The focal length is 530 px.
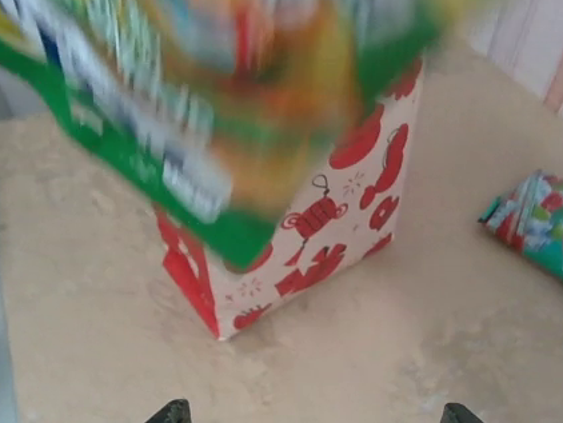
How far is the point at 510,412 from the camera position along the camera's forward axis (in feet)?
1.329

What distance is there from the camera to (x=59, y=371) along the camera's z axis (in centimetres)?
43.8

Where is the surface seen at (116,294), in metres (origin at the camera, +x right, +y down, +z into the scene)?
(-0.153, 0.078, 0.494)

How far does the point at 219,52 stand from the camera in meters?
0.120

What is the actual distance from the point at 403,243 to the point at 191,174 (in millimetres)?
413

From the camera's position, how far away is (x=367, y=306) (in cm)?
48.1

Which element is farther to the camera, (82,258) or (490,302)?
(82,258)

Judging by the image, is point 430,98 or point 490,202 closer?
point 490,202

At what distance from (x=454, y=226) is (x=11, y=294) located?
444 millimetres

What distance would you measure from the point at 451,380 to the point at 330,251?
150 mm

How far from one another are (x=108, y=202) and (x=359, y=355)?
318mm

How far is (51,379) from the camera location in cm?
43.2

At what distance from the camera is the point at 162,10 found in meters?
0.119

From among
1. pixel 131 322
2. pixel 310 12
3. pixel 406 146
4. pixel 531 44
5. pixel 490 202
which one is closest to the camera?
pixel 310 12

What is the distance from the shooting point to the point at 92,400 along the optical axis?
0.419 meters

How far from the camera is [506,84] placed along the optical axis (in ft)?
2.479

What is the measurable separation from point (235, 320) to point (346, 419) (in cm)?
12.1

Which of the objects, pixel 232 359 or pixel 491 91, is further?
pixel 491 91

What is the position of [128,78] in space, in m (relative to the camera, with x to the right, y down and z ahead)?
(-0.038, -0.034, 0.138)

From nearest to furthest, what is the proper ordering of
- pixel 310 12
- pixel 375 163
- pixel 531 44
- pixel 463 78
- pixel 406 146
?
pixel 310 12 → pixel 375 163 → pixel 406 146 → pixel 531 44 → pixel 463 78

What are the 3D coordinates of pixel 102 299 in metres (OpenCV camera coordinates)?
(-0.165, 0.082, 0.489)

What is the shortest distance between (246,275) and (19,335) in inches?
8.63

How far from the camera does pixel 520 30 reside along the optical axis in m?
0.731
